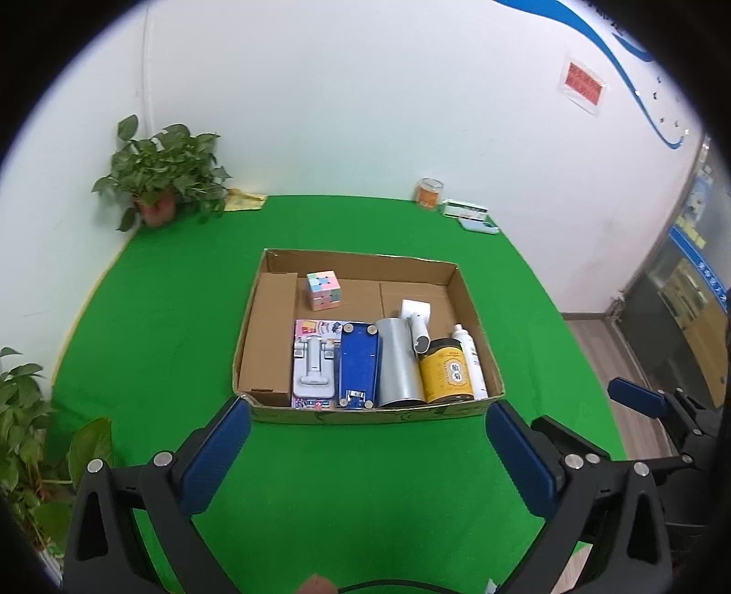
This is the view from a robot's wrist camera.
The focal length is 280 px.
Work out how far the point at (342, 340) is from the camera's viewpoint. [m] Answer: It's 0.432 metres away.
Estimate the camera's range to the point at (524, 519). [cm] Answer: Around 32.5 centimetres.
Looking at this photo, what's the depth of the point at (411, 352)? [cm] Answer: The depth is 43.8 centimetres.
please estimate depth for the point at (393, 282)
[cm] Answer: Estimated at 64.6 centimetres.
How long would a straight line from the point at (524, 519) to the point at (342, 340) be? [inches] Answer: That's roughly 17.6 inches.
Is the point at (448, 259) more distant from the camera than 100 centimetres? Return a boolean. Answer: false
